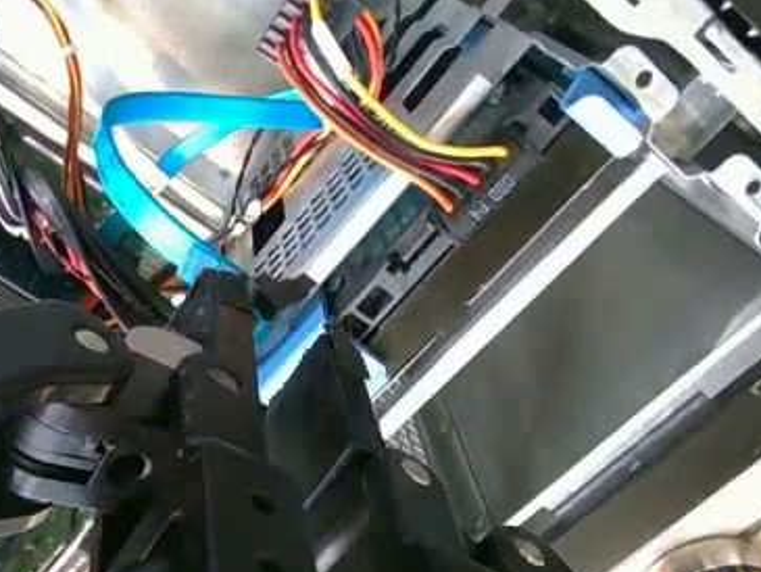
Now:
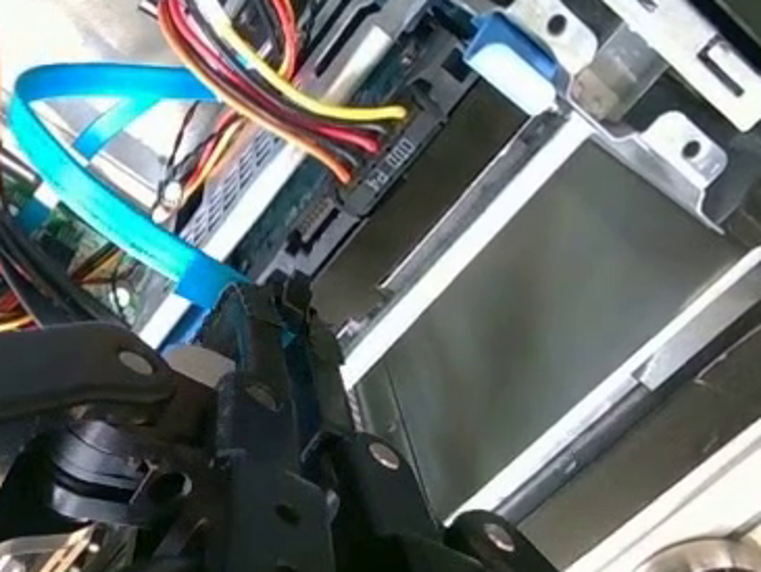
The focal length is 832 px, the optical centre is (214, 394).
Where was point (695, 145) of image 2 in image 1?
[757, 183]
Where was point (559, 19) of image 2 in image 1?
[646, 75]
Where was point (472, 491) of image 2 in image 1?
[534, 491]
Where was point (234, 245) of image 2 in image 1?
[337, 262]
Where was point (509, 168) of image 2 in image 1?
[591, 201]
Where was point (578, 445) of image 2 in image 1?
[642, 446]
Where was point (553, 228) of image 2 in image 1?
[599, 246]
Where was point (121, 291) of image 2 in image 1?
hidden
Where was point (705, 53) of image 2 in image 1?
out of view
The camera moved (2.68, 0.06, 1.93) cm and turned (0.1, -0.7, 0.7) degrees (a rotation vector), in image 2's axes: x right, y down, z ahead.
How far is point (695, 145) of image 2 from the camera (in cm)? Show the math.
In image 1: (757, 183)
Lens distortion: too large to triangulate
Depth ≈ 15.1 cm
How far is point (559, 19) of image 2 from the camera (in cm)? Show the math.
In image 1: (646, 75)
Lens distortion: small
Without the rotation = (646, 75) rotated by (-0.1, 0.7, -0.7) degrees = (655, 69)
Disparity in x = 655 − 559 = 96 px
Pixels from centre = 655 − 214 = 441 px
Depth = (focal length × move right − pixels from centre × move ahead) ÷ disparity = (832 × 2.68 − 441 × 1.93) ÷ 96 = (2229.76 − 851.13) ÷ 96 = 1378.63 ÷ 96 = 14.4 cm
